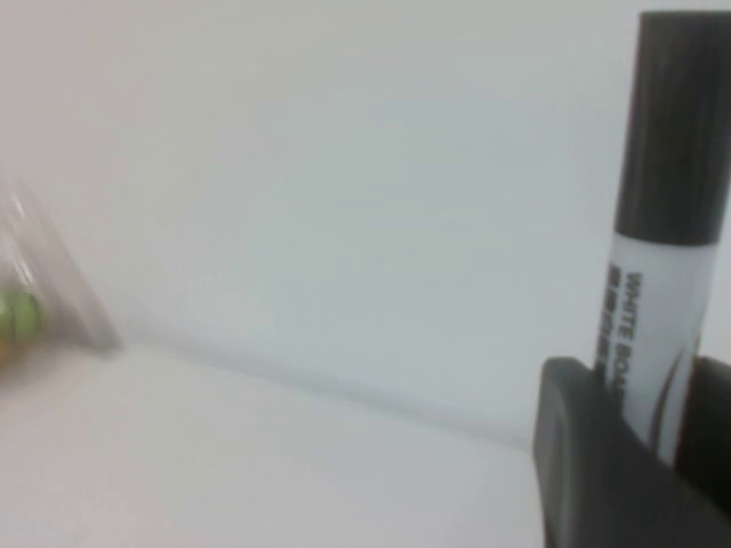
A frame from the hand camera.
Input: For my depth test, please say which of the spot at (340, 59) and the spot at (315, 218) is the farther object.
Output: spot at (315, 218)
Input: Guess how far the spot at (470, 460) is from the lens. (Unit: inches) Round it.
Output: 22
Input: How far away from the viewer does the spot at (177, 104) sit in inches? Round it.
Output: 23
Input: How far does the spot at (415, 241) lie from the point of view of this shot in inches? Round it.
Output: 21
